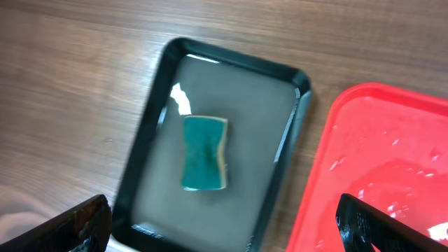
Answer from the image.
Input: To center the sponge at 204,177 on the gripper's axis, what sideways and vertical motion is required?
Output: left 0.9 inches, down 4.1 inches
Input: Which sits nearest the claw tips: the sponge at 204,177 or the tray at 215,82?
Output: the sponge
